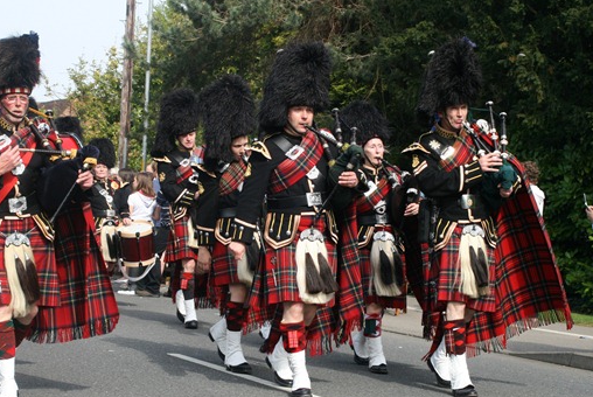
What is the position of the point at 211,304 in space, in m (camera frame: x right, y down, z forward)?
(-0.76, 0.94, 10.23)

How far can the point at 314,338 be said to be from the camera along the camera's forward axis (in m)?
8.44

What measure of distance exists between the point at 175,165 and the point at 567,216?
530 centimetres

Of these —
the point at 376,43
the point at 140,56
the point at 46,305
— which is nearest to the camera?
the point at 46,305

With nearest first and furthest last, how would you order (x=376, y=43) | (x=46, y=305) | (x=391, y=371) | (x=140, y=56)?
(x=46, y=305) → (x=391, y=371) → (x=376, y=43) → (x=140, y=56)

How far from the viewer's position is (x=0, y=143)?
7.57 meters

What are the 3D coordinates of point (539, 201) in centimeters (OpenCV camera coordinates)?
(247, 3, 1169)

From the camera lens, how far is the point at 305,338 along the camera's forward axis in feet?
26.9

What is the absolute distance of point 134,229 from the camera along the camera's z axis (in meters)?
14.0

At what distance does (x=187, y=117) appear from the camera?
1262 centimetres

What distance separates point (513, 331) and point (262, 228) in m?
2.09

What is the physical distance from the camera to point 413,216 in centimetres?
934

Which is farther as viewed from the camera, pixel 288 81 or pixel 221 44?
pixel 221 44

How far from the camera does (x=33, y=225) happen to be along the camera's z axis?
25.3 ft

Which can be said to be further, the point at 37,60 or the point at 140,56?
the point at 140,56

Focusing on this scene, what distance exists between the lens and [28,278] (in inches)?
297

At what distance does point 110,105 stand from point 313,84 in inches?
1157

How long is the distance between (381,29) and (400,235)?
1120 cm

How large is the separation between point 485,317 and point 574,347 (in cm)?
272

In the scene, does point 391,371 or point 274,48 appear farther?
point 274,48

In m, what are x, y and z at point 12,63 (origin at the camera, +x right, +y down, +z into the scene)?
(-1.89, -0.90, 7.59)

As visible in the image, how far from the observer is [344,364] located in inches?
381

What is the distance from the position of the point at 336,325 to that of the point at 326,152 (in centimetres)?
133
